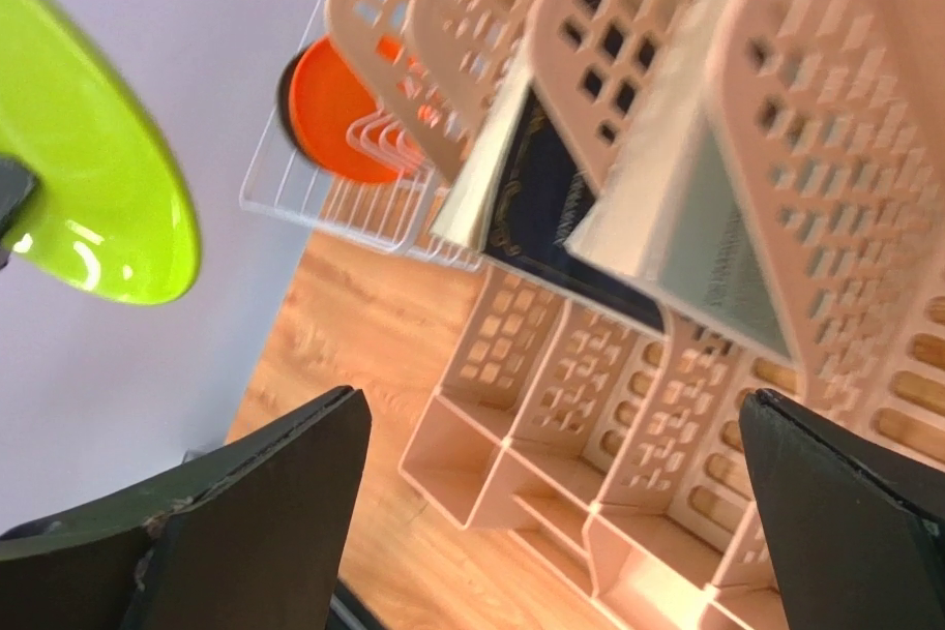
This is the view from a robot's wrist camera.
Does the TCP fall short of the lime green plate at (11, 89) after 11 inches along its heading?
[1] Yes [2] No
2
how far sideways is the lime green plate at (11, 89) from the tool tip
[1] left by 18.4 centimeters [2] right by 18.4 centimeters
1
